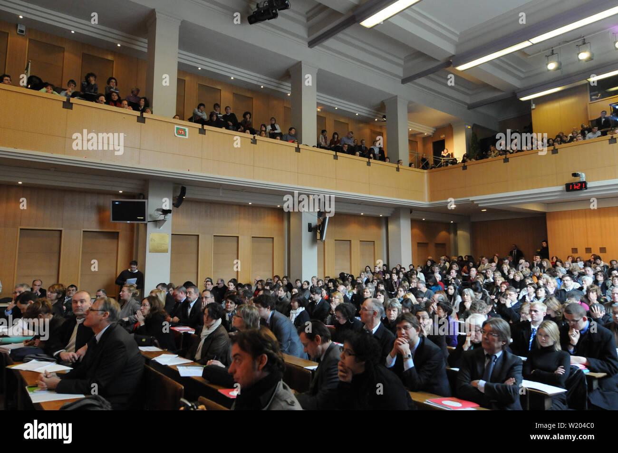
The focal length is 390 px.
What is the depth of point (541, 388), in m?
3.170
